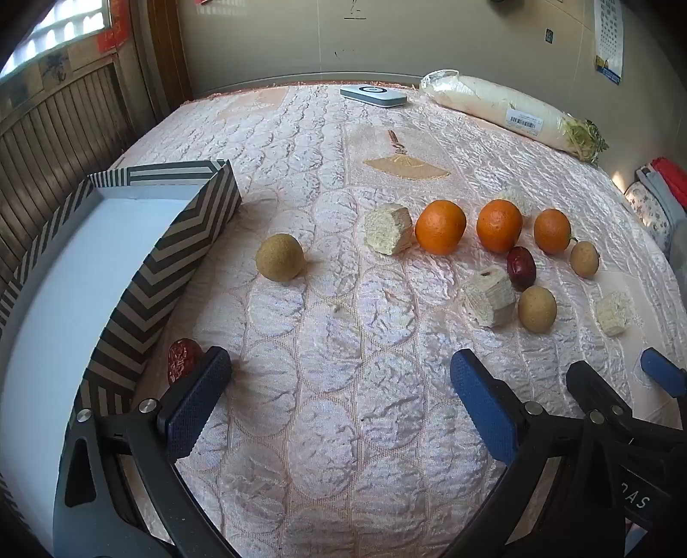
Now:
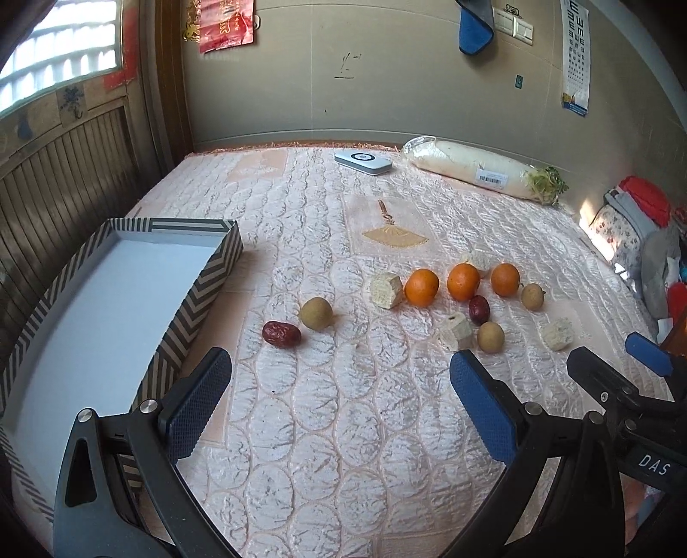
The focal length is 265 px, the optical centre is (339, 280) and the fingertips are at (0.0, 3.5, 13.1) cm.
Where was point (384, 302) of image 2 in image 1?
[384, 245]
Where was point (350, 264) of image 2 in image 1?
[342, 196]
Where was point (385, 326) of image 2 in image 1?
[383, 281]
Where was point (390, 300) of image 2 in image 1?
[392, 242]
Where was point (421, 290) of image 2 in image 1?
[439, 229]
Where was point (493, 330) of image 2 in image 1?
[542, 298]
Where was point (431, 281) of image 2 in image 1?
[454, 217]
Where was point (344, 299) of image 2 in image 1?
[327, 240]
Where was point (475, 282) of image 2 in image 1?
[516, 226]
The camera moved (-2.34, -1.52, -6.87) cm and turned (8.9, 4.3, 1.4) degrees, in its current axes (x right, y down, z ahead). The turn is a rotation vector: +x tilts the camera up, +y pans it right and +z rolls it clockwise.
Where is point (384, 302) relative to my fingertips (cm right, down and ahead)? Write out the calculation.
Same point in image 1: (384, 245)
Lens distortion: small
With the camera's turn undone = (384, 245) rotated by (-8.9, -4.3, -1.4) degrees = (363, 286)
Shift in x = 363 - 384 = -21 px
Pixels from centre = 363 - 339 = 24 px
Depth = (focal length * move right - pixels from centre * move ahead) / shift = (265 * (-2.34) - 24 * (-6.87)) / (-21) = (-620.1 - (-164.88)) / (-21) = -455.22 / (-21) = 21.7 cm
Right of the camera = (x - centre x) * depth / focal length = (384 - 339) * 21.7 / 265 = 3.7 cm
Down from the camera = (y - centre y) * depth / focal length = (302 - 280) * 21.7 / 265 = 1.8 cm
Offset = (right, down, depth) - fingertips = (3.7, 1.8, 21.7) - (0.0, 3.5, 13.1) = (3.7, -1.7, 8.6) cm
Would closing now pinch that exact spot? no
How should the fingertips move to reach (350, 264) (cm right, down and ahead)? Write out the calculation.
Same point in image 1: (342, 196)
Lens distortion: small
With the camera's turn undone = (342, 196) rotated by (-8.9, -4.3, -1.4) degrees = (321, 240)
Shift in x = 321 - 350 = -29 px
Pixels from centre = 321 - 339 = -18 px
Depth = (focal length * move right - pixels from centre * move ahead) / shift = (265 * (-2.34) - (-18) * (-6.87)) / (-29) = (-620.1 - 123.66) / (-29) = -743.76 / (-29) = 25.6 cm
Right of the camera = (x - centre x) * depth / focal length = (350 - 339) * 25.6 / 265 = 1.1 cm
Down from the camera = (y - centre y) * depth / focal length = (264 - 280) * 25.6 / 265 = -1.5 cm
Offset = (right, down, depth) - fingertips = (1.1, -1.5, 25.6) - (0.0, 3.5, 13.1) = (1.1, -5.0, 12.5) cm
Would closing now pinch that exact spot? no
